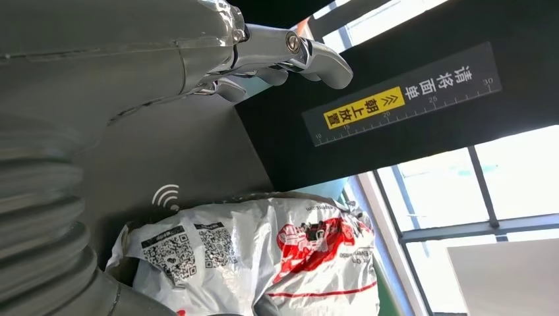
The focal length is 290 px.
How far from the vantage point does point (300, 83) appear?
1.106 ft

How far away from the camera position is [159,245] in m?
0.19

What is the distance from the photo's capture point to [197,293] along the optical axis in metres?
0.19

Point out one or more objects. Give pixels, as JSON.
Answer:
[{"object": "yellow label strip", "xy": [364, 108]}, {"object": "package", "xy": [264, 256]}]

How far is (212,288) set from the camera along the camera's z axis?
195 millimetres

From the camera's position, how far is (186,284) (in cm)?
18.6

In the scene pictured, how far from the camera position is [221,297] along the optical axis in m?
0.20
